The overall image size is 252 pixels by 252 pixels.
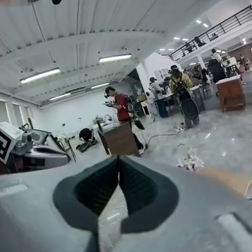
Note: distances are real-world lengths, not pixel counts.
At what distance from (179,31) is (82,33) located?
9.665 feet

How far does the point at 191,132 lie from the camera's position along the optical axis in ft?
7.040

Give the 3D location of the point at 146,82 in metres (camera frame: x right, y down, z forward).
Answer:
(0.970, -1.981, 4.478)

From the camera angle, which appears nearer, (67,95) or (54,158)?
(54,158)

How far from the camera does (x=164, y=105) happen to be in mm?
3900

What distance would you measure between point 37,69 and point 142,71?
14.013ft

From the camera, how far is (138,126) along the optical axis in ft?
7.176

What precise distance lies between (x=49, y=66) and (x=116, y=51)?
233.6cm

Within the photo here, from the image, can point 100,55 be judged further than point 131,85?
No

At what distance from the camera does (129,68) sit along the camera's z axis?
14.304ft

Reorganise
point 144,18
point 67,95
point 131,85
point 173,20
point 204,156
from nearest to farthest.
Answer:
point 204,156
point 144,18
point 173,20
point 67,95
point 131,85

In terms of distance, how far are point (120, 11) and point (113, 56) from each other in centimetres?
150.4

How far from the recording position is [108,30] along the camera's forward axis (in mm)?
1806

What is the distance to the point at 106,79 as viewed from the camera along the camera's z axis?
454.2 centimetres

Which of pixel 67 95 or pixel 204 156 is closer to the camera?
pixel 204 156

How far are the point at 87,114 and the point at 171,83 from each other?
397.7cm

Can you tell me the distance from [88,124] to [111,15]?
14.298 feet

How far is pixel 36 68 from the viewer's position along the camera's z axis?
203.8cm

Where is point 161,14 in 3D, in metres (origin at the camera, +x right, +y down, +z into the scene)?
(1.013, -2.749, 1.589)

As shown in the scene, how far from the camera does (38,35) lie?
1061 millimetres

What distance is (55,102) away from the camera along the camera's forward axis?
4.335m

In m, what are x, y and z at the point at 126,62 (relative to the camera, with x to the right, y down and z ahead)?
(0.058, -2.773, 3.954)

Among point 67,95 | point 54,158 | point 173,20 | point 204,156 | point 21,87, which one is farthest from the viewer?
point 67,95
